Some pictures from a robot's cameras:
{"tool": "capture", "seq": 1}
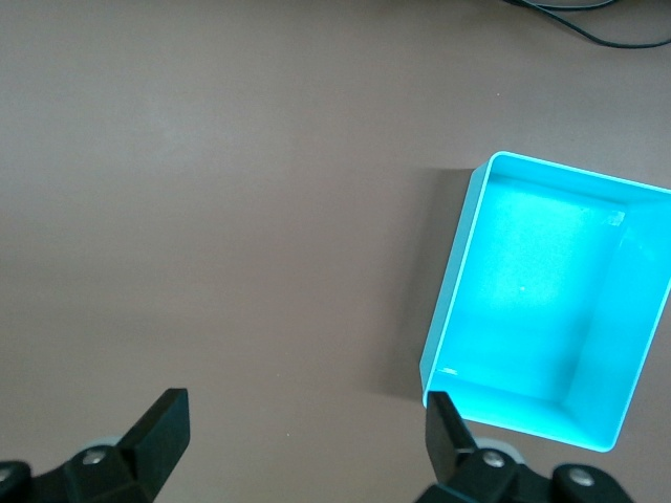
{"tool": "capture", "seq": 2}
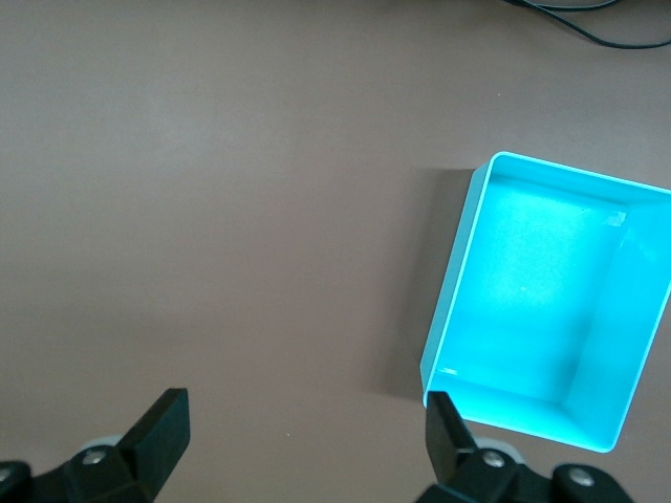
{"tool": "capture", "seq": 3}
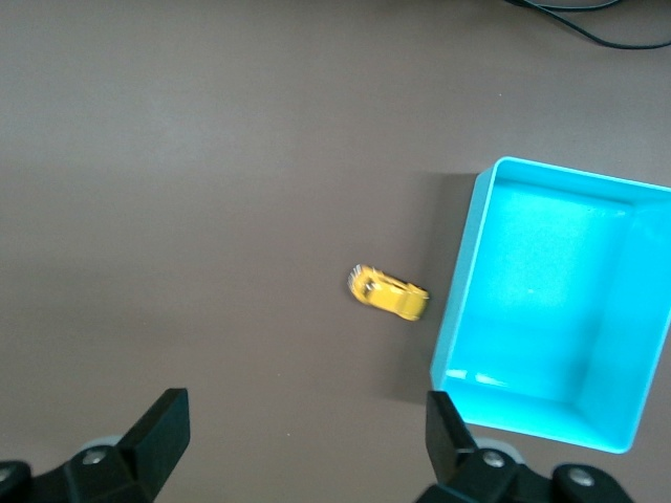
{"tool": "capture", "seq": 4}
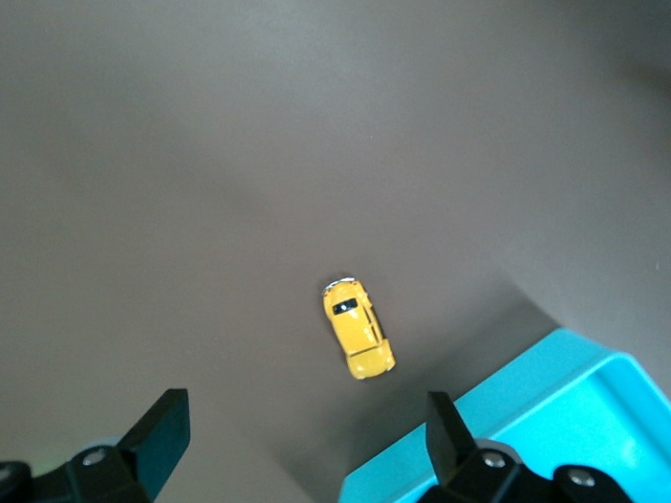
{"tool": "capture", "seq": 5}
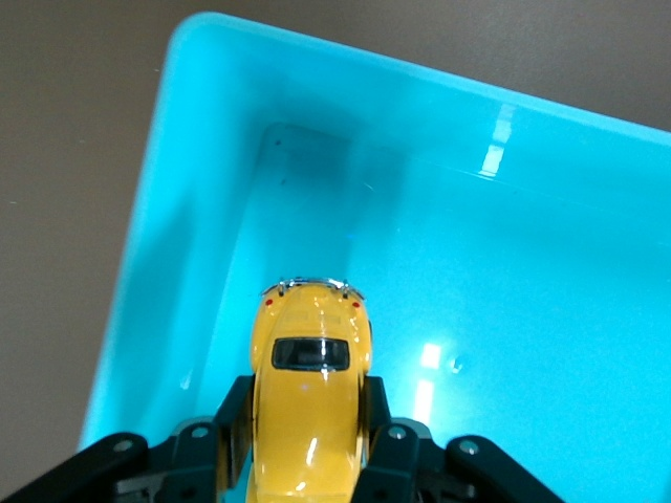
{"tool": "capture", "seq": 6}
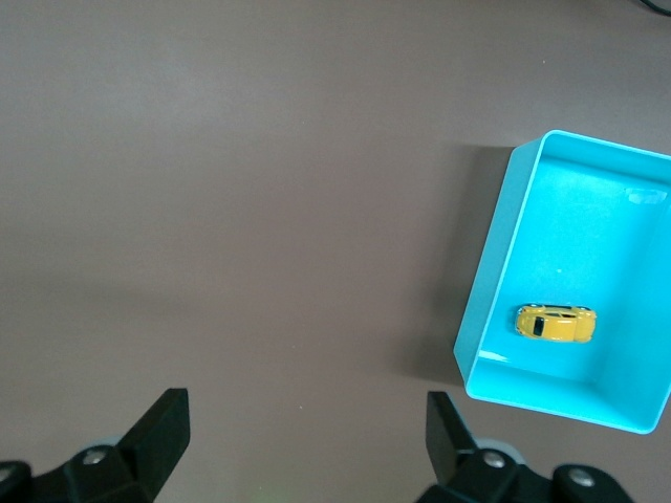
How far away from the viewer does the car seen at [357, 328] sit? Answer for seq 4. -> 0.402 meters
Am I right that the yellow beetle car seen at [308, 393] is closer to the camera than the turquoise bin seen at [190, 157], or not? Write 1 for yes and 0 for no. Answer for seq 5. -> 1
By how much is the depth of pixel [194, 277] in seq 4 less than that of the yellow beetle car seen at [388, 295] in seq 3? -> 0.117 meters
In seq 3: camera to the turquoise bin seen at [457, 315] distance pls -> 0.473 meters
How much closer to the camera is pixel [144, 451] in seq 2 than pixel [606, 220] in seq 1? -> 0.438 meters
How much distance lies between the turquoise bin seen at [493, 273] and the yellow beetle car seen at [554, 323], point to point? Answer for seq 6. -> 0.139 meters
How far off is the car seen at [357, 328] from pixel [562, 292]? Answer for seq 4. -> 0.215 meters
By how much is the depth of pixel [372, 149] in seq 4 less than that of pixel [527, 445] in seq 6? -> 0.195 meters
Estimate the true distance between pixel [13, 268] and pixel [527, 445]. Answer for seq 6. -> 0.792 meters
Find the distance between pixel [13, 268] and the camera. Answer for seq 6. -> 0.569 meters
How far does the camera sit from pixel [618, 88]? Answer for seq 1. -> 0.537 meters
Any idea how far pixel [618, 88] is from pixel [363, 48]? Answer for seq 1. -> 0.346 meters
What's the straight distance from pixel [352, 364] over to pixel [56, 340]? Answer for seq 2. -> 0.454 meters
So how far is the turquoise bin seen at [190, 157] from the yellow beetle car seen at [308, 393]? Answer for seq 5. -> 0.103 meters
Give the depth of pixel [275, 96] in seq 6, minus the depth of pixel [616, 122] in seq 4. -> 0.135 meters
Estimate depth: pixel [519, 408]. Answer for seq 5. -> 0.239 meters
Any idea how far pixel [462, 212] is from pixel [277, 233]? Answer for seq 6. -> 0.253 meters
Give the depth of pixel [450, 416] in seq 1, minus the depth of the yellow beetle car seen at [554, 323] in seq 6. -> -0.408 meters
